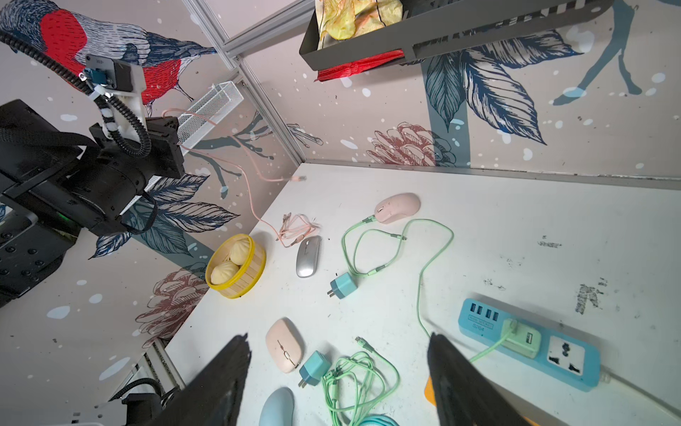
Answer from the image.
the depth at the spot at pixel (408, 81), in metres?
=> 0.546 metres
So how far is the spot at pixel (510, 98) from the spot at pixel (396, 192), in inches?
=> 11.8 inches
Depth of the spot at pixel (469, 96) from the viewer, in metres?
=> 0.502 metres
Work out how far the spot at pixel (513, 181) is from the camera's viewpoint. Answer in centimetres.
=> 52.1 centimetres
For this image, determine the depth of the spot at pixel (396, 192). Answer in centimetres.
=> 64.5 centimetres
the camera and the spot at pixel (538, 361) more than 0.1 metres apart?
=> yep
